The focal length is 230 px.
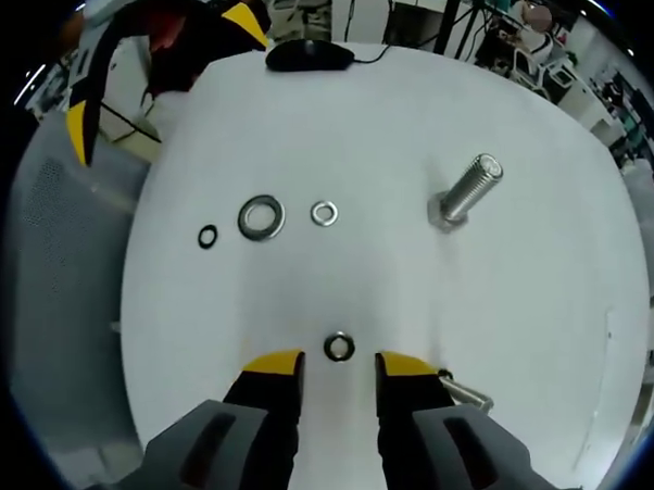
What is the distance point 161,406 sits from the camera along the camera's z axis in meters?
0.115

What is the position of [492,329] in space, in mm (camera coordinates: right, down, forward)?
(123, 62, 130)

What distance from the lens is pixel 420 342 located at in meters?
0.131

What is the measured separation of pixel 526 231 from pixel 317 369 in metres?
0.213

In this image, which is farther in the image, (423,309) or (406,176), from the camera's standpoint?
(406,176)

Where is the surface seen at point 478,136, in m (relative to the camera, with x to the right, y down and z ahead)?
(0.163, -0.120, 0.190)

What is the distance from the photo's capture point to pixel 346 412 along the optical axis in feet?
0.388

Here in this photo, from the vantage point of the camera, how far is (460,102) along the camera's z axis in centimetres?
20.9

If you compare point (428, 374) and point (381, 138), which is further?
point (381, 138)

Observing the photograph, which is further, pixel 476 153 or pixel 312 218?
pixel 476 153

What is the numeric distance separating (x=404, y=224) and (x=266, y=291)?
0.347 feet

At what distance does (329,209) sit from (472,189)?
0.317 feet

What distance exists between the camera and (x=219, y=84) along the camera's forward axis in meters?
0.230

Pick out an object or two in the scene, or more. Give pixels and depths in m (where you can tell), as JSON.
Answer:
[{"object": "computer mouse", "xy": [310, 54]}, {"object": "large washer", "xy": [262, 216], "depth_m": 0.162}, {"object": "small washer", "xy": [339, 346], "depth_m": 0.133}]

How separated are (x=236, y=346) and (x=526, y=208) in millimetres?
279

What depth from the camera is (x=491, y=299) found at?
13.7cm

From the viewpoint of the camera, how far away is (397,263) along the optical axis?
0.488ft

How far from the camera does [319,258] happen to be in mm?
151
